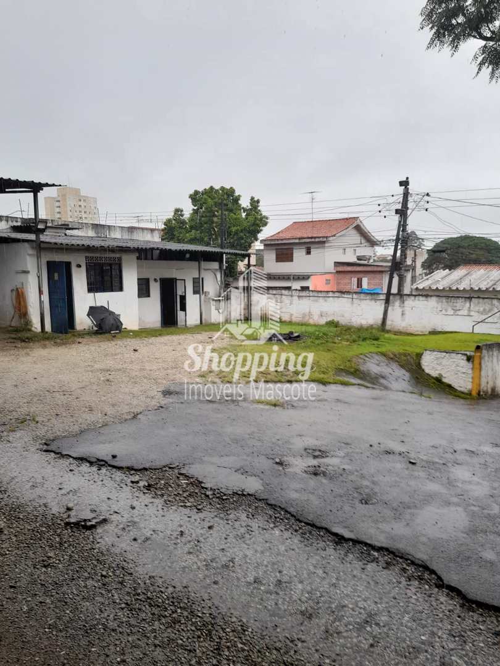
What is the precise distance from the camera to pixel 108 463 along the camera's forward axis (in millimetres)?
4941

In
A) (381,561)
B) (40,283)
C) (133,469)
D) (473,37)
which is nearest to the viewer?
(381,561)

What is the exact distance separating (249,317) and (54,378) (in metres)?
15.4

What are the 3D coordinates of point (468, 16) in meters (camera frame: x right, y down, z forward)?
(4.15, -6.00, 8.65)

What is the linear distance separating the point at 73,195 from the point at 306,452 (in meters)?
43.0

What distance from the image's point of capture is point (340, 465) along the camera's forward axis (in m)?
5.39

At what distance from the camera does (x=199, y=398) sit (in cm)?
805

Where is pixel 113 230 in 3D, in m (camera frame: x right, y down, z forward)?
(-7.58, -5.69, 25.25)

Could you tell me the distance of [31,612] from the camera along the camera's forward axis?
110 inches

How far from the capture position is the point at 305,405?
8312 millimetres

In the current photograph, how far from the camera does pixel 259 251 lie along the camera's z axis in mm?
48281

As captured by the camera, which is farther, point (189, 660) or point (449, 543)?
point (449, 543)

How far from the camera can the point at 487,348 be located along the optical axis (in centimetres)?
1236

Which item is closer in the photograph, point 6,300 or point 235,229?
point 6,300

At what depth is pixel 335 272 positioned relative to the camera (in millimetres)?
31047

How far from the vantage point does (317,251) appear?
31.7 m

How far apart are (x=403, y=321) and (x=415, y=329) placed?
0.65m

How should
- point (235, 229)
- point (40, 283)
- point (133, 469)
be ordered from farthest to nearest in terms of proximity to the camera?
point (235, 229) → point (40, 283) → point (133, 469)

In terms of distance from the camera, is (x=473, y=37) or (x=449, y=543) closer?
(x=449, y=543)

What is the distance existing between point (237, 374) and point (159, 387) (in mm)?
2168

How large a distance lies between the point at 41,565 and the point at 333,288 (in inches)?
1148

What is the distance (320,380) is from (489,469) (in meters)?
4.95

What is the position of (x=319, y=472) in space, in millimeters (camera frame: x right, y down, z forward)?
(783, 1577, 5141)
